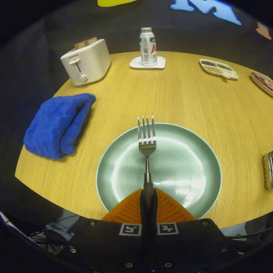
1. Please report the distance between the lens and the green plate at (204, 152).
[a] 17.9 cm
[b] 11.3 cm
[a]
2. What's the straight distance from the green plate at (204, 152) over to the point at (111, 93)?
[a] 53.6 cm
[b] 28.0 cm
[c] 102.4 cm
[d] 195.7 cm
[b]
3. Of the point at (130, 207) and the point at (194, 99), which sits deeper in the scene?
[a] the point at (194, 99)
[b] the point at (130, 207)
[a]
